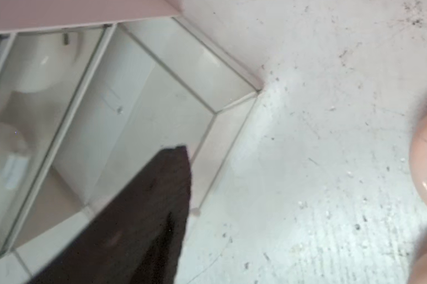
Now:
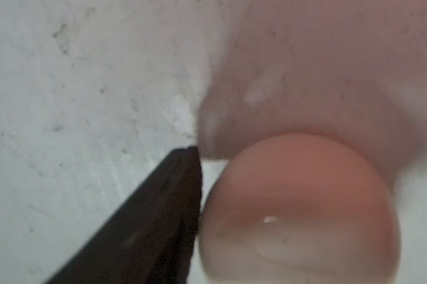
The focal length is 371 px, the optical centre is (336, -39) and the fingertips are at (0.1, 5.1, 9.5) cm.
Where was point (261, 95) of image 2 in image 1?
out of view
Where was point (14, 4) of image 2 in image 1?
[323, 41]
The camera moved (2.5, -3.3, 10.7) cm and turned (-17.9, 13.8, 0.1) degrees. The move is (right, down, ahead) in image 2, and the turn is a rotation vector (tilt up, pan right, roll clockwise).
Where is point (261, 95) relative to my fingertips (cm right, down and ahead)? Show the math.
Match in image 1: out of view, so can't triangulate
Depth by eye ≈ 9.7 cm
Right of the camera ≈ -2.0 cm
Down from the camera ≈ 3.3 cm
From the fingertips = (right, down, depth) − fingertips = (-2.0, 3.3, 9.7) − (0.1, 5.1, 9.5) = (-2.1, -1.8, 0.2) cm
Between the fingers? maybe
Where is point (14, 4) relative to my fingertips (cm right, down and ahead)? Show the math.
Match in image 1: (323, 41)
Lens distortion: small
Without the rotation = (323, 41) rotated by (17.9, -13.8, -0.1) degrees = (231, -76)
Disparity in x = 231 − 14 = 217 px
Pixels from centre = 231 − 336 = -105 px
Depth = (focal length × move right − pixels from centre × move ahead) ÷ disparity = (371 × 2.5 − (-105) × 10.7) ÷ 217 = (927.5 − (-1123.5)) ÷ 217 = 2051 ÷ 217 = 9.5 cm
Right of the camera = (x − centre x) × depth ÷ focal length = (14 − 336) × 9.5 ÷ 371 = -8.2 cm
Down from the camera = (y − centre y) × depth ÷ focal length = (4 − (-39)) × 9.5 ÷ 371 = 1.1 cm
From the fingertips = (right, down, depth) − fingertips = (-8.2, 1.1, 9.5) − (0.1, 5.1, 9.5) = (-8.3, -4.0, 0.0) cm
Between the fingers? no
